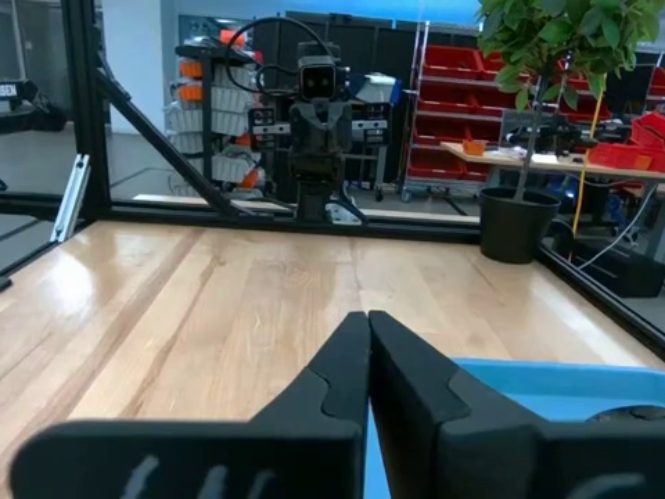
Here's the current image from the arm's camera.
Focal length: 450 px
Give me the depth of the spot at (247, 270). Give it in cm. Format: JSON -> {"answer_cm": 59.5}
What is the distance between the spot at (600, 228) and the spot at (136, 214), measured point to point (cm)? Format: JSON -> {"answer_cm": 390.0}
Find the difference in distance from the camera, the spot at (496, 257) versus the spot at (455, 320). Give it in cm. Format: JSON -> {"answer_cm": 19.8}
